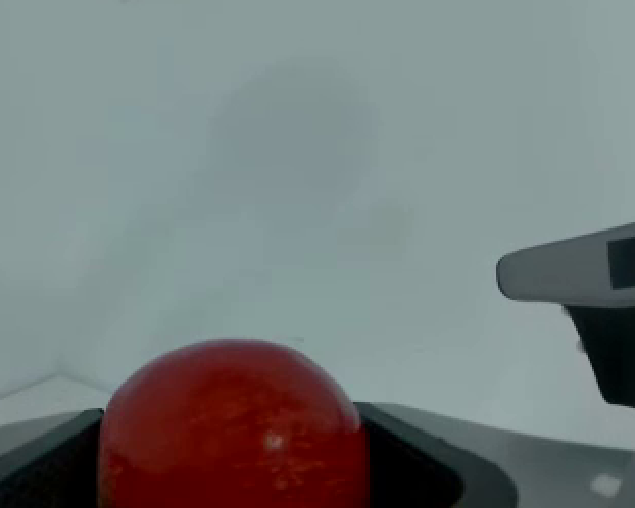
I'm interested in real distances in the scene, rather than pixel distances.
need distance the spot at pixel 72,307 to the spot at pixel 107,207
19.4 centimeters
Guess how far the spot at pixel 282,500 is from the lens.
6.3 centimeters
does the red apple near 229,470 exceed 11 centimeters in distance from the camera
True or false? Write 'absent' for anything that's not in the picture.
false
